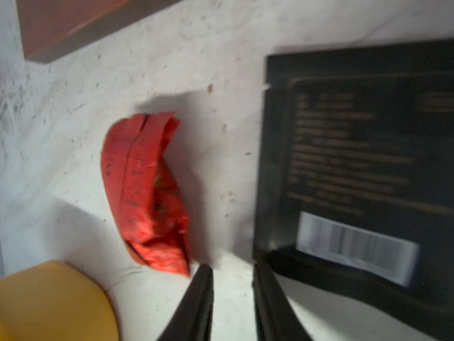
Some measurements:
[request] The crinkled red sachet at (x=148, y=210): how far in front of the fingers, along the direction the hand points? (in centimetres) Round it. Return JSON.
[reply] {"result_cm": 1}
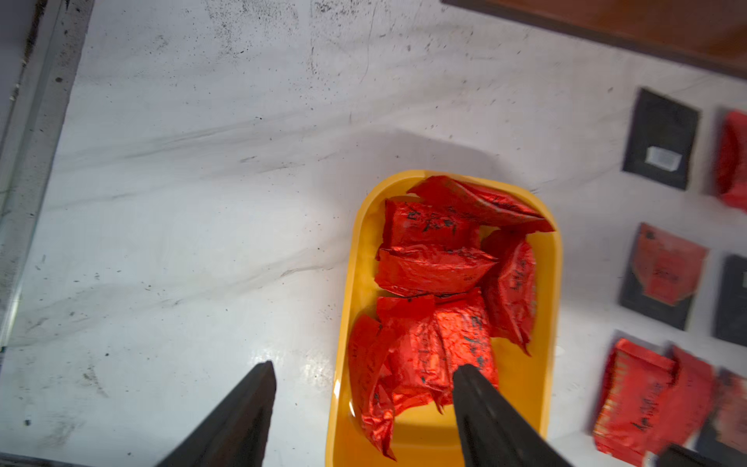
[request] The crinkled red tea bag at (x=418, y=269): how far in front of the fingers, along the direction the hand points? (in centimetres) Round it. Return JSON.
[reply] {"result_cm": 11}
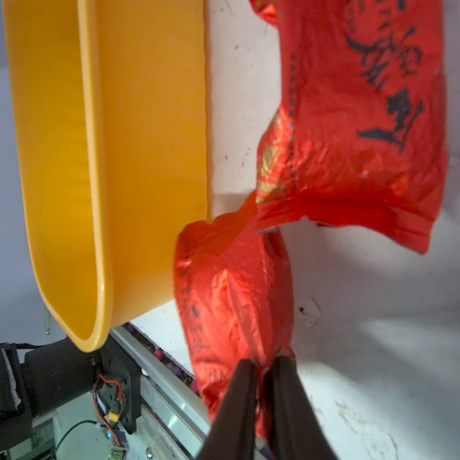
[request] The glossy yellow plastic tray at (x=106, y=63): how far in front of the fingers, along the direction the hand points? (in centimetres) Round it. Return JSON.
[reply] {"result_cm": 5}
